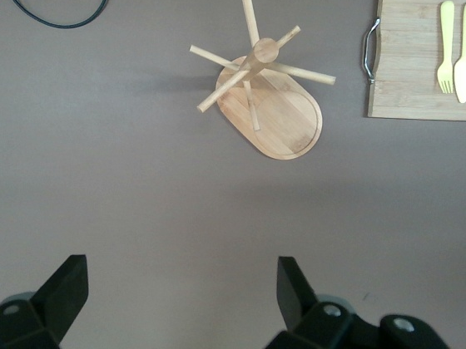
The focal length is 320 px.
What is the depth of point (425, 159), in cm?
60.8
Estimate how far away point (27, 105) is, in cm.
60.7
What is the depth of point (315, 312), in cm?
10.5
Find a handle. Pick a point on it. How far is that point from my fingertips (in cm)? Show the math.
Where the fingertips would meet: pixel (182, 275), depth ≈ 16.4 cm
Handle: pixel (448, 7), depth ≈ 55.5 cm
Ahead = object depth − fingertip depth = 55.5 − 16.4 = 39.1 cm
Right of the fingertips ≈ 43.6 cm
Down from the fingertips ≈ -31.4 cm
Straight-line distance = √(ahead² + right² + down²) = √(39.1² + 43.6² + (-31.4)²) = 66.5 cm
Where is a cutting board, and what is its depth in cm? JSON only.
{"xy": [405, 91], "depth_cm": 57.9}
